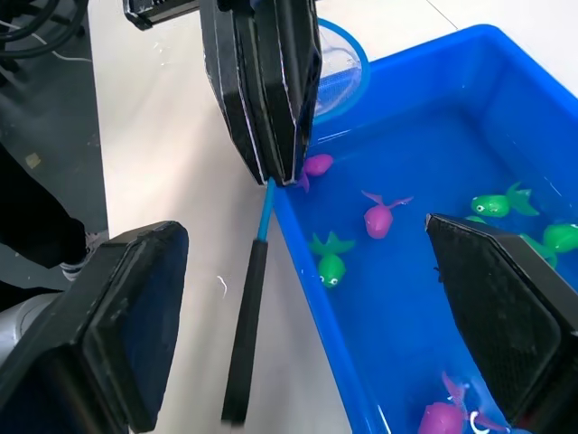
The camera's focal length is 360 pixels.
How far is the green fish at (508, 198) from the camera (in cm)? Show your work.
True size ~ 3.6 cm
Opposite edges: (472, 200), (528, 198)
Size in pixels = sqrt((528 - 472)**2 + (200 - 198)**2) = 56 px
Depth = focal length * true size / size in pixels = 360 * 3.6 / 56 = 23.1 cm
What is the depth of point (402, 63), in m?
0.238
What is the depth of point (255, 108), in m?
0.097
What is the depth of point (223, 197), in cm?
29.7
